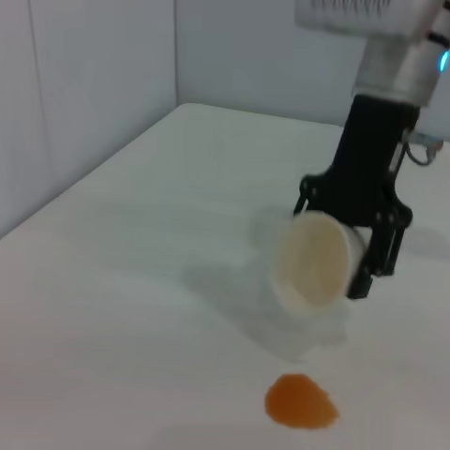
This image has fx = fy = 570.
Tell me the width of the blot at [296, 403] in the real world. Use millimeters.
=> I'd say 48 mm.
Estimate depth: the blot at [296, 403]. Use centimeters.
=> The blot at [296, 403] sits about 41.3 cm away.
